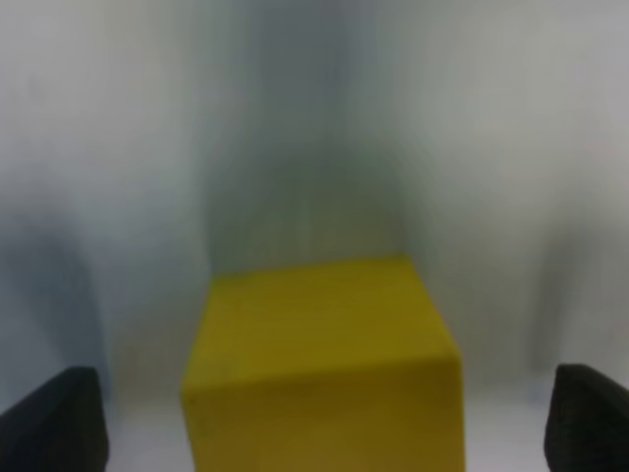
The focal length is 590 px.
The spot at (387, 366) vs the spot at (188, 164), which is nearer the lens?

spot at (387, 366)

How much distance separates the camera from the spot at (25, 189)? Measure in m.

0.118

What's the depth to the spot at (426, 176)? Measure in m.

0.123

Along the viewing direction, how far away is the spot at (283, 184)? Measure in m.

0.122

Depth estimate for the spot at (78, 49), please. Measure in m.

0.110

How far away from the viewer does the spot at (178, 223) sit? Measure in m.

0.123

